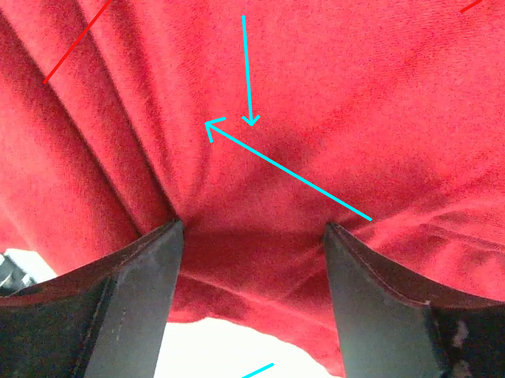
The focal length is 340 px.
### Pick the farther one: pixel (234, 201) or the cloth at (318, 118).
pixel (234, 201)

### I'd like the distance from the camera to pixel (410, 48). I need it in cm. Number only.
9.3

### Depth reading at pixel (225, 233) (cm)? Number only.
14.4

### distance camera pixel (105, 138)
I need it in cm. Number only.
11.7

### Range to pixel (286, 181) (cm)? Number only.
12.4

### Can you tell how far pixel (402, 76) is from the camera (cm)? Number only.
9.7

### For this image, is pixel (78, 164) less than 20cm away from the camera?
yes

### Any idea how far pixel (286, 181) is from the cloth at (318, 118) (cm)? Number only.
2.6

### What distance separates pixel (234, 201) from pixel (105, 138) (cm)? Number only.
5.1

